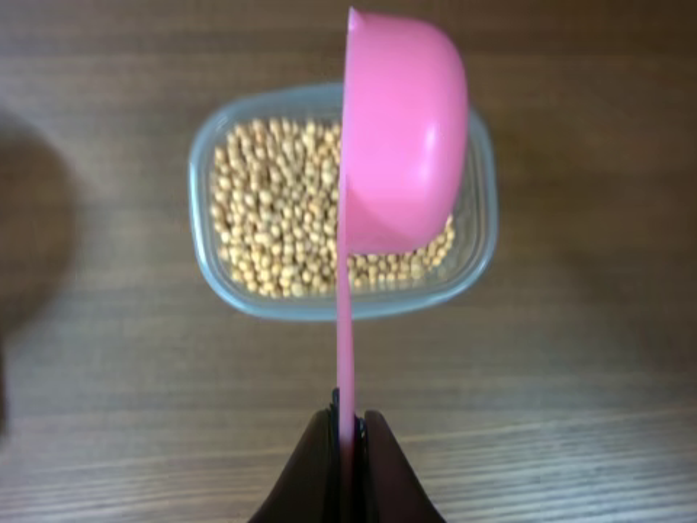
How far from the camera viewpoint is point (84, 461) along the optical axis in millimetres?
314

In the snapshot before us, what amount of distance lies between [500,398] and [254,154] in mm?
234

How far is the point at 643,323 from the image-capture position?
33.6 cm

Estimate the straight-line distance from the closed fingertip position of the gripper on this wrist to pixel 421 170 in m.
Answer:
0.057

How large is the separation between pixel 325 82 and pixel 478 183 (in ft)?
0.426

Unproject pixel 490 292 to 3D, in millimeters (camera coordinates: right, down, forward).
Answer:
(99, 22, 327)

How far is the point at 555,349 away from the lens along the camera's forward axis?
1.089 feet

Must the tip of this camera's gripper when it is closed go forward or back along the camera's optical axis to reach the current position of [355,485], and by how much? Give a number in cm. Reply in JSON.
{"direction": "back", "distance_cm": 1.9}

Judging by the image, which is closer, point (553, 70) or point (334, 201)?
point (334, 201)

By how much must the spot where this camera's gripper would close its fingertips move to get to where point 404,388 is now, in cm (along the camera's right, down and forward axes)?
(3.9, 5.3, 23.1)

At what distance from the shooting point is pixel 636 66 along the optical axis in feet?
1.073

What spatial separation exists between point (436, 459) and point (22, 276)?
30.5 centimetres

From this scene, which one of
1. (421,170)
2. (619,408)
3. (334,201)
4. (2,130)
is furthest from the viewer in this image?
(619,408)

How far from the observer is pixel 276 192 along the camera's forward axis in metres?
0.254

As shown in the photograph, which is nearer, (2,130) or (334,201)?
(334,201)

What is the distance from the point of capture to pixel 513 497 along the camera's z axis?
33.5cm

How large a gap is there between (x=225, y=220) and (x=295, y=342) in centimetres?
11.0

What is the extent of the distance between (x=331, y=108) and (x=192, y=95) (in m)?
0.115

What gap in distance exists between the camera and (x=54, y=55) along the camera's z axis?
0.988 ft

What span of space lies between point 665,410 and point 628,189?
163 mm

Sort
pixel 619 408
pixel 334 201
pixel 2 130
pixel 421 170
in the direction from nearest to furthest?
1. pixel 421 170
2. pixel 334 201
3. pixel 2 130
4. pixel 619 408

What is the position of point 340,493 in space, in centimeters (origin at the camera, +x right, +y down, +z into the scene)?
(-0.1, 3.5, 7.2)

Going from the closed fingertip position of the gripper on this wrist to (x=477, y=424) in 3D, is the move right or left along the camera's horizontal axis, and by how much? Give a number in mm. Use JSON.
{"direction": "right", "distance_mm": 91}

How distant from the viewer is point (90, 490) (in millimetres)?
315

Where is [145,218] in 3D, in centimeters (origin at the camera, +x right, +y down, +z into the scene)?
(-13.3, -2.8, 30.9)

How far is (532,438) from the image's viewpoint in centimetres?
33.4

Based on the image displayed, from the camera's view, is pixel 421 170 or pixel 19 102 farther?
pixel 19 102
